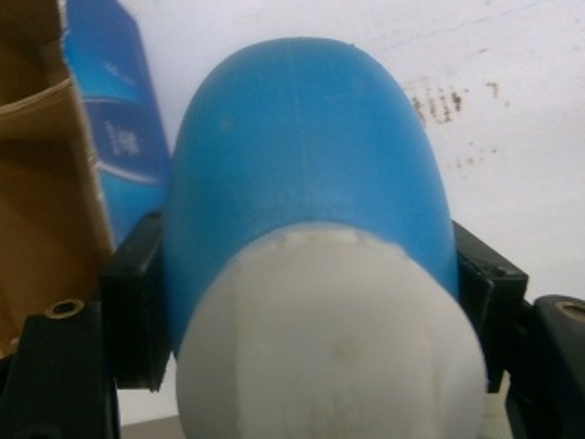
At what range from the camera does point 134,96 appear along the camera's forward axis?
297 mm

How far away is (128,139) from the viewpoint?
26.5 cm

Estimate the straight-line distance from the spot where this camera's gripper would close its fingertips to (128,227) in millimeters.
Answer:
151

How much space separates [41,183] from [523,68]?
0.42 metres

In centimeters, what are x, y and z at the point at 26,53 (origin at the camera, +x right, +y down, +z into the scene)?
(-23.3, -14.6, 32.5)

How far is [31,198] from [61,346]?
0.926ft

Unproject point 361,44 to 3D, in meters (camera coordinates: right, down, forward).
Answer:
(0.060, -0.155, 0.358)

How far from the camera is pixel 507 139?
372mm

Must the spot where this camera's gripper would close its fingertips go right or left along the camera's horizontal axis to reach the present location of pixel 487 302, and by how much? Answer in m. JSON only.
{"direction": "right", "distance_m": 0.038}

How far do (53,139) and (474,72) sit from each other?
0.37 meters

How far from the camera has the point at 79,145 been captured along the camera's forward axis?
1.164ft

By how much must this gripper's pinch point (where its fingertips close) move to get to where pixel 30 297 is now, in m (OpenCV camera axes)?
(-0.183, 0.047, 0.147)

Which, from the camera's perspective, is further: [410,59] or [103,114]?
[410,59]

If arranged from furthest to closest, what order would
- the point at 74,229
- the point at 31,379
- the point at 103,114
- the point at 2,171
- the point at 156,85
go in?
the point at 156,85 → the point at 74,229 → the point at 2,171 → the point at 103,114 → the point at 31,379

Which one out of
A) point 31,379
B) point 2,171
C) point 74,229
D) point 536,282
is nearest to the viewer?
point 31,379

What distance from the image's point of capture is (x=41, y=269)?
0.28 metres

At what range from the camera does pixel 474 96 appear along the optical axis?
36.6 centimetres

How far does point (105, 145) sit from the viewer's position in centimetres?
22.3

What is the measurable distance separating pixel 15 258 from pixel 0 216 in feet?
0.10

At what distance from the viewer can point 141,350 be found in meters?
0.08

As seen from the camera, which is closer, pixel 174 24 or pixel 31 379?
pixel 31 379

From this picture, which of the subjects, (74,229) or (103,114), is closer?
(103,114)

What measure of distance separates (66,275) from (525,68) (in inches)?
16.92

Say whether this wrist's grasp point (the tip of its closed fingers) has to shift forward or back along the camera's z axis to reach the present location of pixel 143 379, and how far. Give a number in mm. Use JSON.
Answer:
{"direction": "back", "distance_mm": 36}

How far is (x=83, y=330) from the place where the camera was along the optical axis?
0.211 ft

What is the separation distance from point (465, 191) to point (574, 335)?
0.33m

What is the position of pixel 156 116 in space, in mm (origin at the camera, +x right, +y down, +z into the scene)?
(-123, -93, 348)
